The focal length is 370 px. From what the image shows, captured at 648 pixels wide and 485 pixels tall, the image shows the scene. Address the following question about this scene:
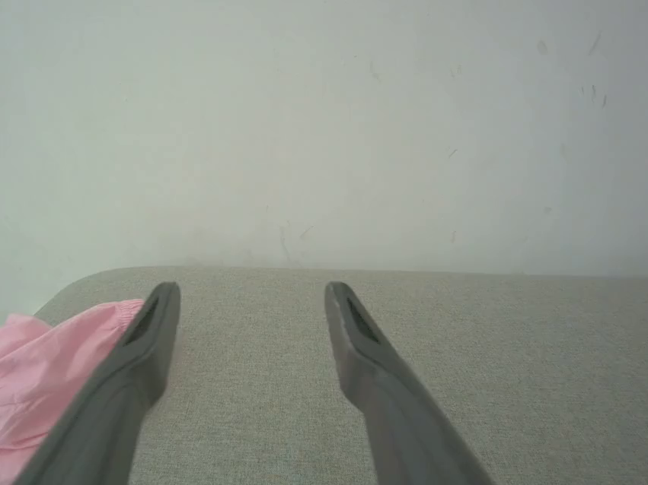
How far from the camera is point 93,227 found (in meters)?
0.599

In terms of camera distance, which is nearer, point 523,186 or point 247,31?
point 247,31

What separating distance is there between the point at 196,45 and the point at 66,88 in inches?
8.19

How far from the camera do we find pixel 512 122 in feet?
1.750

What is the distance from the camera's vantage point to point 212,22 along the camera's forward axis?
0.455 metres

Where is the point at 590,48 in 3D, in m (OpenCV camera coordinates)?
(0.323, -0.237, 0.489)

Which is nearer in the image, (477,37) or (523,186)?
(477,37)

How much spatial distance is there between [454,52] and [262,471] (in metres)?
0.501

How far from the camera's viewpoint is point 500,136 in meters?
0.542

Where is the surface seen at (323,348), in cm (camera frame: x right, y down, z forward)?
(-0.2, 9.5, 33.5)

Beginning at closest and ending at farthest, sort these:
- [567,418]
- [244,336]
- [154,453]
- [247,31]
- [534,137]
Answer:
[154,453], [567,418], [244,336], [247,31], [534,137]

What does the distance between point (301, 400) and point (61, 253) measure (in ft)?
1.926

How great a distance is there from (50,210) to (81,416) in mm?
683

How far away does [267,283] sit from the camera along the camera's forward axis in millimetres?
439

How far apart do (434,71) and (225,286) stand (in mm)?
378

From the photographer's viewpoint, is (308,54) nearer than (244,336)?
No

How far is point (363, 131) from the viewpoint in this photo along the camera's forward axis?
53.1cm

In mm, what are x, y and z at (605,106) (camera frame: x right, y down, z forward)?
(362, -177, 525)

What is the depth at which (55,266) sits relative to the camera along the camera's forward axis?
637 mm

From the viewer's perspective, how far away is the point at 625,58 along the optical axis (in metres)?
0.496

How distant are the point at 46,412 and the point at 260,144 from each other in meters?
0.420

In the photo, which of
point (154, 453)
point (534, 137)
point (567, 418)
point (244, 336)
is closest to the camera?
point (154, 453)

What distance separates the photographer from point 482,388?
304 millimetres
